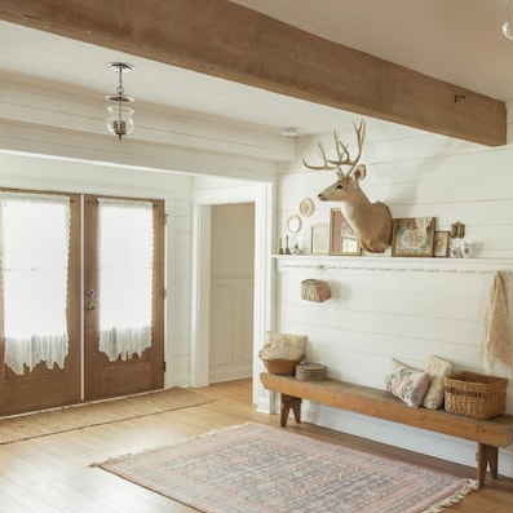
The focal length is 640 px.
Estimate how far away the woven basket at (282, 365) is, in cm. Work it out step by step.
Endpoints: (261, 359), (303, 358)
Physical span ≈ 35.3 cm
Span in the image = √((303 - 261)² + (359 - 358)²) = 42 px
Distance = focal length × physical span / span in the image = 640 × 35.3 / 42 = 537.9 cm
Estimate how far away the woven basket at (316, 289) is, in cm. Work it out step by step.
Endpoints: (300, 291), (331, 291)
Physical span ≈ 25.6 cm
Span in the image = 331 - 300 = 31 px
Distance = focal length × physical span / span in the image = 640 × 25.6 / 31 = 528.5 cm
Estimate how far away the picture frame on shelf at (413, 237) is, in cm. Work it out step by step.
Endpoints: (392, 237), (434, 237)
Physical span ≈ 31.4 cm
Span in the image = 434 - 392 = 42 px
Distance = focal length × physical span / span in the image = 640 × 31.4 / 42 = 478.5 cm
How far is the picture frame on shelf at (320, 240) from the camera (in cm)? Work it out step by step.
Endpoints: (320, 223), (320, 255)
Physical span ≈ 27.0 cm
Span in the image = 255 - 223 = 32 px
Distance = focal length × physical span / span in the image = 640 × 27.0 / 32 = 540.0 cm
